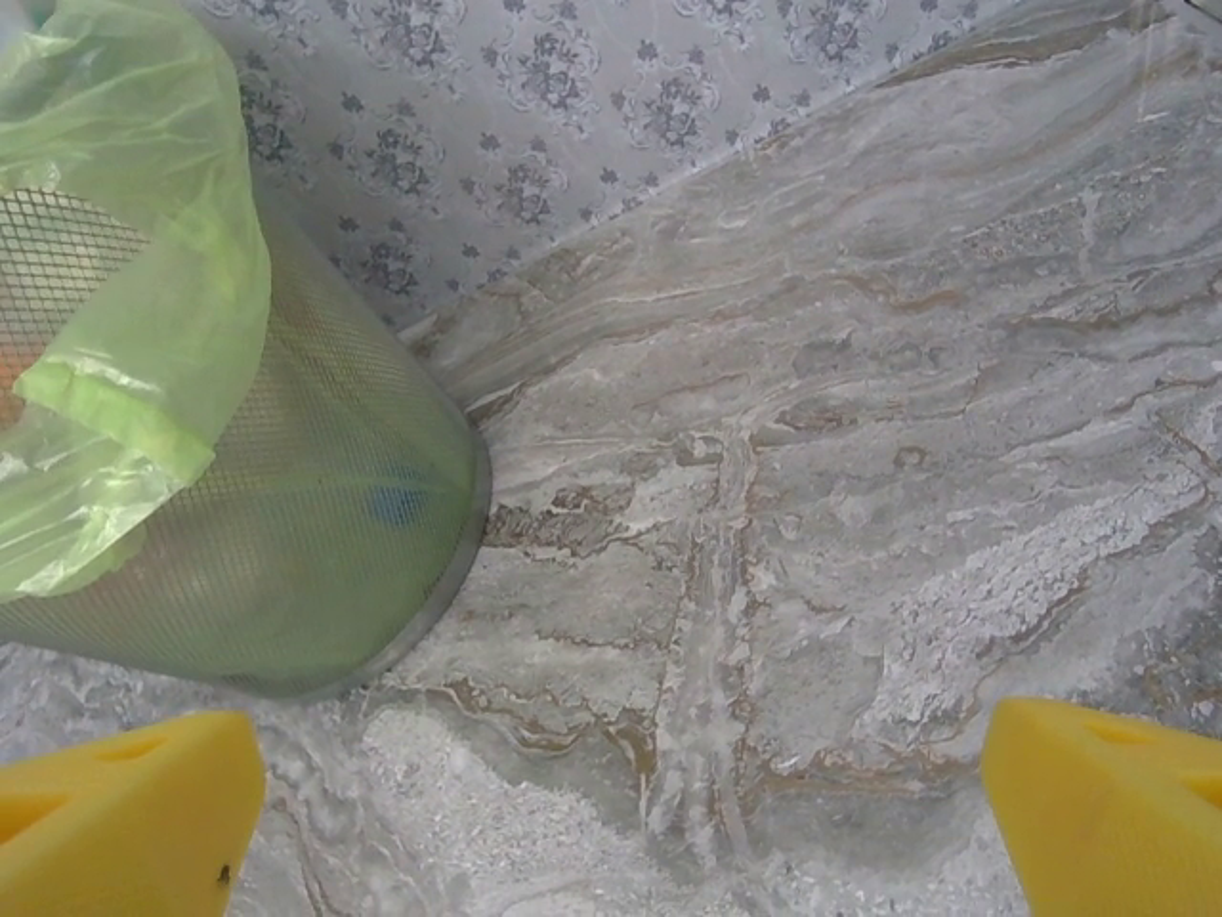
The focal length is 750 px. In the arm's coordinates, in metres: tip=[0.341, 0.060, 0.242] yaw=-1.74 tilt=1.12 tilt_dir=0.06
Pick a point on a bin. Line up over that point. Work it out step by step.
Bin: pixel (228, 478)
Going straight down, the gripper lands at: (903, 899)
Error right in the picture ≈ -0.197 m
Error up in the picture ≈ 0.141 m
Picture right, in the arm's axes = (cos(yaw), sin(yaw)) = (cos(-1.74), sin(-1.74)) = (-0.168, -0.986)
Picture up, in the arm's axes = (-sin(yaw), cos(yaw)) = (0.986, -0.168)
Move = error right * picture right + error up * picture up = -0.197 * (-0.168, -0.986) + 0.141 * (0.986, -0.168) = (0.172, 0.171) m
New position = tip + move = (0.341, 0.060) + (0.172, 0.171) = (0.513, 0.231) m
Length of the move = sqrt(0.172^2 + 0.171^2) = 0.243 m
Already lined up (within 0.02 m)? 0.243 >= 0.02, so no
